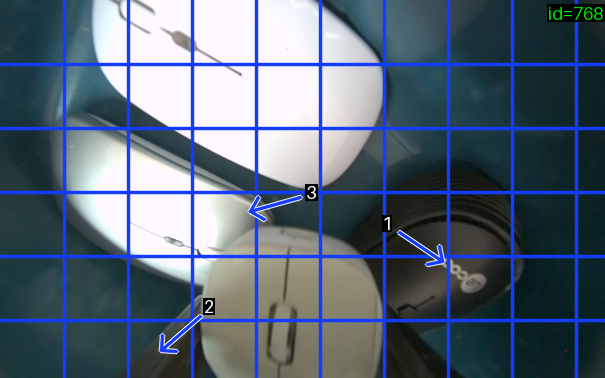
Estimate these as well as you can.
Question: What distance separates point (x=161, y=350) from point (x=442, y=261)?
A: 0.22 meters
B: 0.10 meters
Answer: B

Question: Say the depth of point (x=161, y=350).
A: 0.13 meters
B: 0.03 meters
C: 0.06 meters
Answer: C

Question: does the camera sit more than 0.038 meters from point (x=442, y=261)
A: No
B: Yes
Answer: B

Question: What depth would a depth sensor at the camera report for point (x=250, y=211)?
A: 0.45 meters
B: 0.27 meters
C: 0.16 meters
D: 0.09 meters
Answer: D

